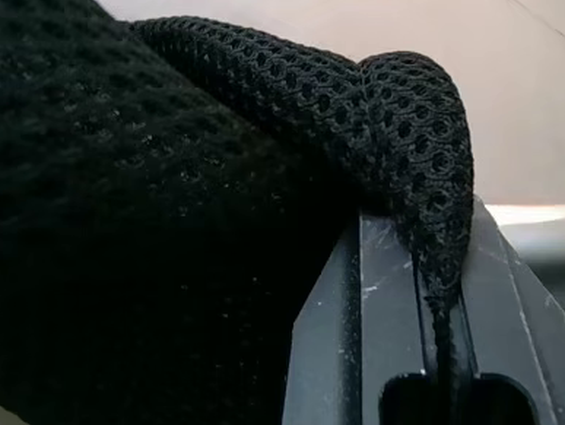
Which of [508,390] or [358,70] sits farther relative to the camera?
[358,70]

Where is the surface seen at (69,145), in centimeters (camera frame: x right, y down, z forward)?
(-2.3, -0.7, 6.4)

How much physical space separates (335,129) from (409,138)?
1.0 cm

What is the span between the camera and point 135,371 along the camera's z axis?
8.3cm

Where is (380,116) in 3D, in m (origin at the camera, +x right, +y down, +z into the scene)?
(0.013, -0.013, 0.075)

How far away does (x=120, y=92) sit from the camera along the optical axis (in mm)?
70

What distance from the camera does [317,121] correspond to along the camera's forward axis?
0.254ft

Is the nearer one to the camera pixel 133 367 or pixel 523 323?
pixel 523 323

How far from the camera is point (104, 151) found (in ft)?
0.216

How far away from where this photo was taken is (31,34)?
6.7 cm

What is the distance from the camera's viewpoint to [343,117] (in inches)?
3.04

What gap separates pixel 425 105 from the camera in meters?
0.075

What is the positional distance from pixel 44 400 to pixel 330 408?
46 millimetres

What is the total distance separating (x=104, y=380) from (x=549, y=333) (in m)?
0.058

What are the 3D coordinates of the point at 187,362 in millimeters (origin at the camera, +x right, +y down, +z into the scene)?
(-13, 21, 84)

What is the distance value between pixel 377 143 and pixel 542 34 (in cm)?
38.8

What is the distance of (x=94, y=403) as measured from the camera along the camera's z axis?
0.275 feet

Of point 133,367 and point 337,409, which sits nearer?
point 337,409

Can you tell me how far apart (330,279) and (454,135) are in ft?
0.080

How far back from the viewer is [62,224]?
0.064 metres
